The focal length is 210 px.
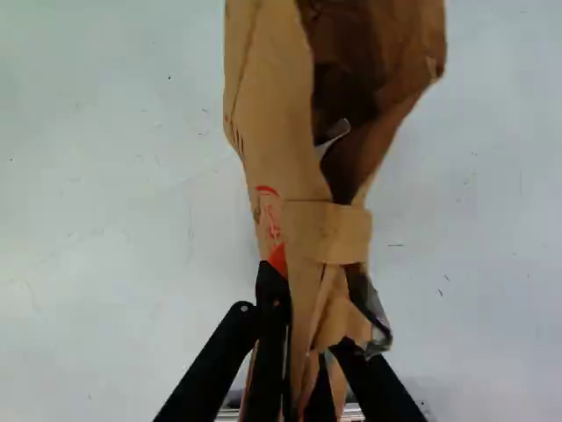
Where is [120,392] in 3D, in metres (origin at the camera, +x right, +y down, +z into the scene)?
(-0.454, 0.464, 0.539)

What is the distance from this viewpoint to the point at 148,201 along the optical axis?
41.3 cm

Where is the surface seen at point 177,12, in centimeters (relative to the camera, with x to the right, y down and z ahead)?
(-18.5, -34.0, 33.2)

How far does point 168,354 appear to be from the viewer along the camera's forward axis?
0.507 meters

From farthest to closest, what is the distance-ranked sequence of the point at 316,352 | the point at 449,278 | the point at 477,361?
the point at 477,361 > the point at 449,278 > the point at 316,352

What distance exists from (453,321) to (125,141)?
2.617 ft

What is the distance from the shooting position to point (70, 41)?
1.117ft

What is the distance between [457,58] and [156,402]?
1027 millimetres

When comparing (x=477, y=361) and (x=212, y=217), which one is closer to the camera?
(x=212, y=217)

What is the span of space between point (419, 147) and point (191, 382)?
18.11 inches

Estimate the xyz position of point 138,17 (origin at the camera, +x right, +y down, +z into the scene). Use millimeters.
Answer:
(-253, -337, 333)

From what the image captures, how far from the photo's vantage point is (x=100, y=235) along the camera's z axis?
0.431 metres

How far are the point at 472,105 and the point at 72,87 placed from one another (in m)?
0.725

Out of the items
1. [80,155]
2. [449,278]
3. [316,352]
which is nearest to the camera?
[316,352]

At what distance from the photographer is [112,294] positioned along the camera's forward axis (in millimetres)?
466

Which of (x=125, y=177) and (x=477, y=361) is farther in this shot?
(x=477, y=361)

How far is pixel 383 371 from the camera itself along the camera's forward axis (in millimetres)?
90

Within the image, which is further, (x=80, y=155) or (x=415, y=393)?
(x=415, y=393)

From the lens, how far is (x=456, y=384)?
534mm

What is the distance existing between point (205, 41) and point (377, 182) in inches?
15.33

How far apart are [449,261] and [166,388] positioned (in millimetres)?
756

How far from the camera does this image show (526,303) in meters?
0.476

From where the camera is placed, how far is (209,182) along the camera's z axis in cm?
40.4
